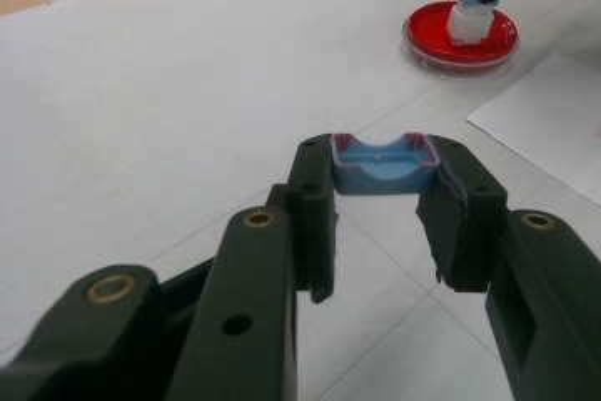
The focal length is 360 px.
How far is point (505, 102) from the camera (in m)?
0.223
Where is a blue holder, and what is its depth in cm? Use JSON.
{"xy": [364, 177], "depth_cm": 10.1}
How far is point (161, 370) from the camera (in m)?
0.061
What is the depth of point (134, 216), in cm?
17.1
